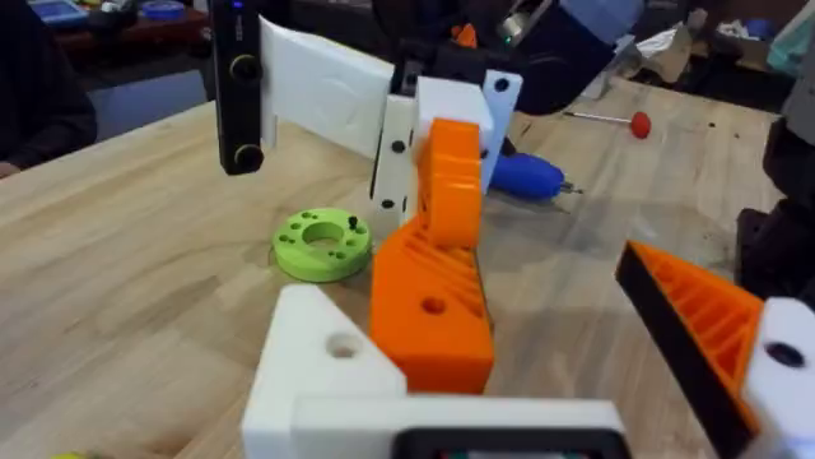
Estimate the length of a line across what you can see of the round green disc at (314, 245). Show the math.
Physical size ≈ 8.8 cm
Opposite edges: (271, 245), (371, 245)
Size in pixels = 371 - 271 = 100 px
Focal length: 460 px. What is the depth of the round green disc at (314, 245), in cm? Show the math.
Distance = focal length × physical size / size in pixels = 460 × 8.8 / 100 = 40.5 cm
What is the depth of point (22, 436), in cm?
28.4
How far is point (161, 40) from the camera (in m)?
1.41
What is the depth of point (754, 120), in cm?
75.3
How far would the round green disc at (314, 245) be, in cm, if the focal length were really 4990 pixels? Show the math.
Distance = focal length × physical size / size in pixels = 4990 × 8.8 / 100 = 439.1 cm
